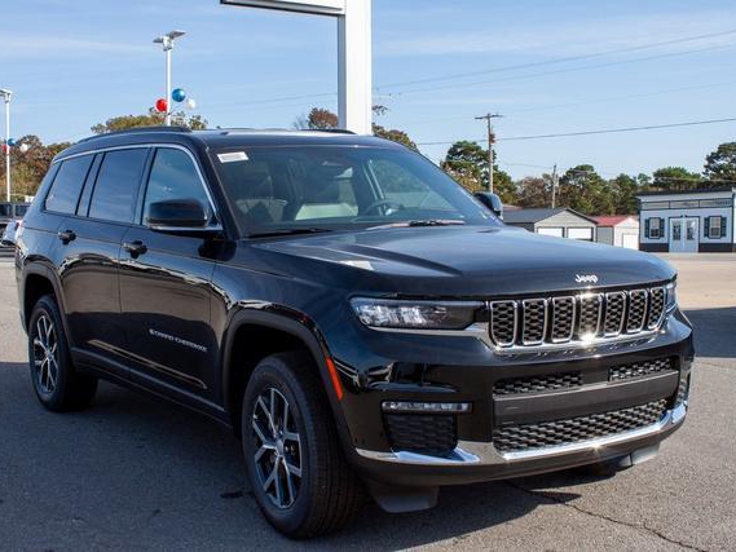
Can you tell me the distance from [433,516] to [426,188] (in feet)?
6.65

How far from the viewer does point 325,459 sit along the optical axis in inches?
149

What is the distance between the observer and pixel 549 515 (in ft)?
14.3

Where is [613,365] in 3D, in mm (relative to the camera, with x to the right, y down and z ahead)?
(1026, 373, 3835)

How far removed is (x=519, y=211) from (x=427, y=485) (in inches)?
2861

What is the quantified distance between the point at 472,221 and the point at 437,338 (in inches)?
70.4

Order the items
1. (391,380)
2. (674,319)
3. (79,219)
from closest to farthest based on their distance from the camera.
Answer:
(391,380), (674,319), (79,219)

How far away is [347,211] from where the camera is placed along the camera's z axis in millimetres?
4995

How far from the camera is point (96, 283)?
579 centimetres

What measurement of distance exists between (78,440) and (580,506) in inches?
125

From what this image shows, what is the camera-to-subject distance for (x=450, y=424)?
11.7 ft

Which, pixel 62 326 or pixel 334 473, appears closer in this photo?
pixel 334 473

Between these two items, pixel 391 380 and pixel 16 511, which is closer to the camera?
pixel 391 380

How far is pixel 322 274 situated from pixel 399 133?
206ft

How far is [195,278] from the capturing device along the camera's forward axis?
4678 mm

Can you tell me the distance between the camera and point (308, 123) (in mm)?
58650

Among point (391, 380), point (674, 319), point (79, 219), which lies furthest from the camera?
point (79, 219)

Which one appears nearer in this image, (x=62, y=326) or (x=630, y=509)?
(x=630, y=509)

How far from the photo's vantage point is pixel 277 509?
13.5 ft

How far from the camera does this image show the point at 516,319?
12.0 ft

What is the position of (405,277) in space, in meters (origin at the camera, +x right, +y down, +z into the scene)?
(0.15, 0.01, 3.62)

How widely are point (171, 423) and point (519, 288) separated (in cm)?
345

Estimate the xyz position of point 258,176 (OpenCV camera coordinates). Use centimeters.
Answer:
(-60, -54, 495)
